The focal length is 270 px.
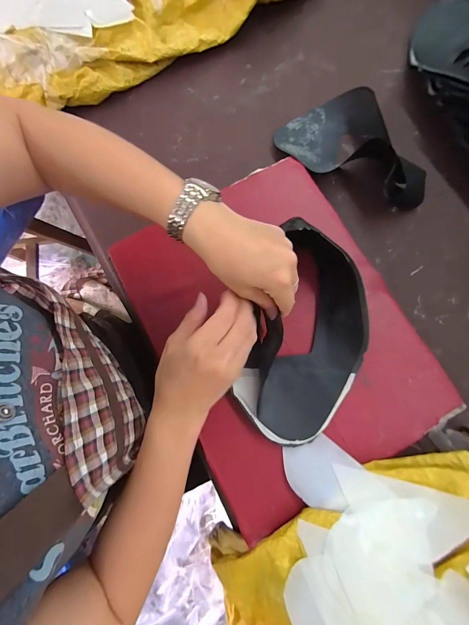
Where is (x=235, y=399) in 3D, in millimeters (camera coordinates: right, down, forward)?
(1, 104, 326)

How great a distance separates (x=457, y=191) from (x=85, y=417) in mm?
552

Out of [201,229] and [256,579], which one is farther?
[256,579]

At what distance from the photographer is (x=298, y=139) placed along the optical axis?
41.7 centimetres

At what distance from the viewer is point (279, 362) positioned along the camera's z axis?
1.104 feet

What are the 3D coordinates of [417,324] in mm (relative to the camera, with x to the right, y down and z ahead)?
(248, 16, 369)

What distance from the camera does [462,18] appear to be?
1.342ft

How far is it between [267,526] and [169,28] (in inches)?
28.08

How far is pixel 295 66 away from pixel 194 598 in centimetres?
140.8

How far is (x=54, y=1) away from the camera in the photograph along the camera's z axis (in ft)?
1.38

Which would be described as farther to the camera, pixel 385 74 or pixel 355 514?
pixel 385 74

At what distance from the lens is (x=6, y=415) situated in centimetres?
20.1

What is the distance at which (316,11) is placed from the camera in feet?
1.52

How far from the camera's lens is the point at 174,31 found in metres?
0.43

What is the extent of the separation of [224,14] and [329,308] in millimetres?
481

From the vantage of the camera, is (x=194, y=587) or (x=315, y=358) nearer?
(x=315, y=358)

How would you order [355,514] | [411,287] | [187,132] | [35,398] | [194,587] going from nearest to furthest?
1. [35,398]
2. [355,514]
3. [411,287]
4. [187,132]
5. [194,587]

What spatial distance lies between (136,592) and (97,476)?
0.14 m

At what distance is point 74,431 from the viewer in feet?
0.72

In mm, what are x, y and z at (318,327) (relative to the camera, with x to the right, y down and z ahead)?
(107, 19, 346)

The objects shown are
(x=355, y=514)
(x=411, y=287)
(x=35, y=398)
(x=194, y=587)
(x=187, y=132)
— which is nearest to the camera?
(x=35, y=398)

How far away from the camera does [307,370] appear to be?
1.103 feet

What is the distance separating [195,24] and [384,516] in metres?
0.72
